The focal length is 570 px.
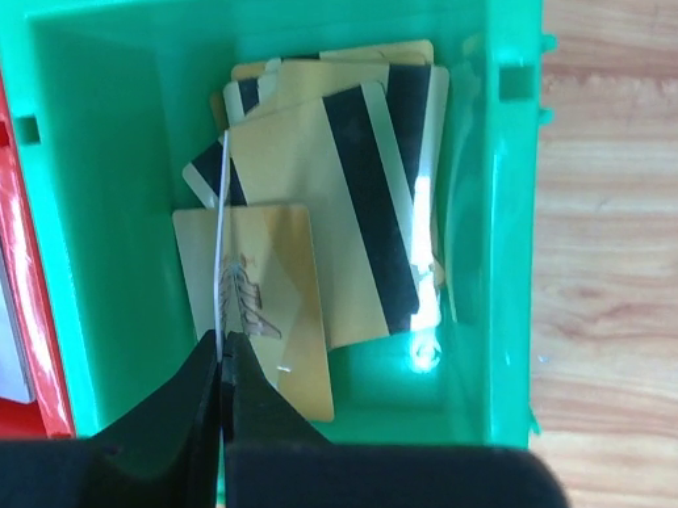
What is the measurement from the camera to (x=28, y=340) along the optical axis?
146mm

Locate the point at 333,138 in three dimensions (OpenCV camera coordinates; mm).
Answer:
(-3, -38, 189)

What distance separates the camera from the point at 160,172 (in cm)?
19.5

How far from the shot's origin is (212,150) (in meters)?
0.194

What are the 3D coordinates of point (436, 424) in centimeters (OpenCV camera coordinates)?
(3.6, 6.5, 22.0)

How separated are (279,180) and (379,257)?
4.3 centimetres

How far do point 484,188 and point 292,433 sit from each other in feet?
0.239

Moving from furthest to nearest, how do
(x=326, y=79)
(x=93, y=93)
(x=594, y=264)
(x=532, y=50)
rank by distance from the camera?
1. (x=594, y=264)
2. (x=326, y=79)
3. (x=93, y=93)
4. (x=532, y=50)

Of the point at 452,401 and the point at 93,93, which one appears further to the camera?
the point at 452,401

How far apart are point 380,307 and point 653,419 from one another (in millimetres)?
108

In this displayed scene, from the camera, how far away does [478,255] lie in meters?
0.137

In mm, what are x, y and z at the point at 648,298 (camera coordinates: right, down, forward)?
(104, 16, 210)

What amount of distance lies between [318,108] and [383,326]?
79 mm

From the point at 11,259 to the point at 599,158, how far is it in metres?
0.184

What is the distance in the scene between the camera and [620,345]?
0.215m

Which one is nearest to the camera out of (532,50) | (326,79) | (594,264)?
(532,50)

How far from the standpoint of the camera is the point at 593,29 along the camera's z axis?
7.46 inches

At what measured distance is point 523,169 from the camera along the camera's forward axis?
0.126 metres

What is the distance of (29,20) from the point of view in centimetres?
12.5

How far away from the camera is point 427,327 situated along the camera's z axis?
0.212 m

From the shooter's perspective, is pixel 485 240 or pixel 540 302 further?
pixel 540 302

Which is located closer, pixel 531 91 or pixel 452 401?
pixel 531 91

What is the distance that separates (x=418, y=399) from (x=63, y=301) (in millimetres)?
139
